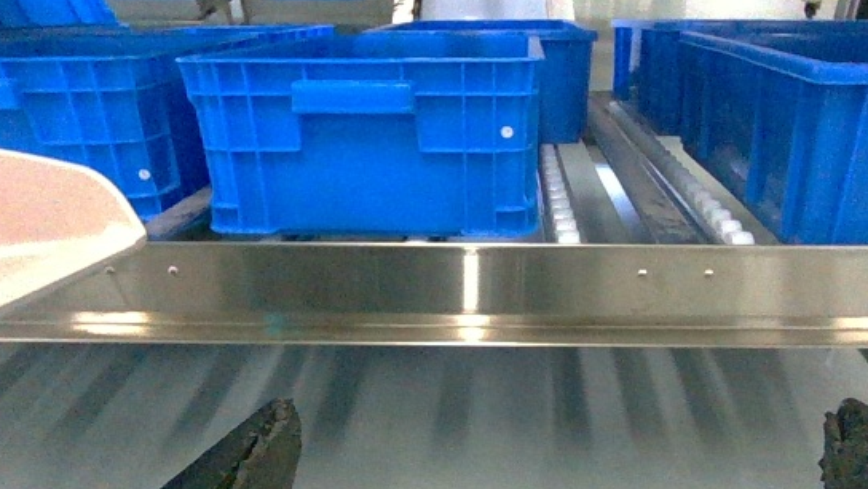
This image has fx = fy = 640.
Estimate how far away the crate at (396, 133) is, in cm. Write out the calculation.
True size ≈ 29.4 cm
Edge pixels: (202, 132), (536, 134)
Size in the image = √((536 - 202)² + (134 - 132)²) = 334 px
Depth = focal length × true size / size in the image = 640 × 29.4 / 334 = 56.3 cm
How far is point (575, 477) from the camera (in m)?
0.890
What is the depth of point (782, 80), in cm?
59.4
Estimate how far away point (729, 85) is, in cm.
74.8
